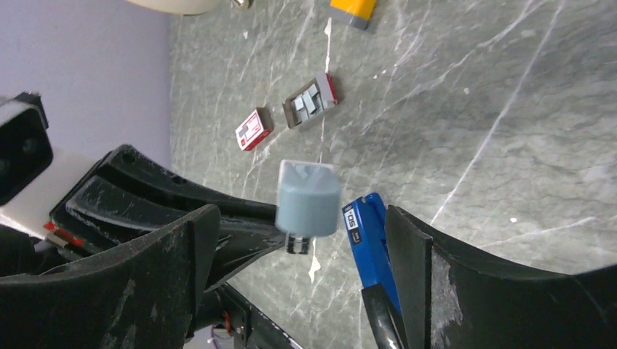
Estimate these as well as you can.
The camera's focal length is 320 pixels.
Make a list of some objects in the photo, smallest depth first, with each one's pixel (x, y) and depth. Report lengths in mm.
blue stapler: [364, 217]; 304 mm
open small box: [318, 96]; 371 mm
red and white box: [257, 126]; 448 mm

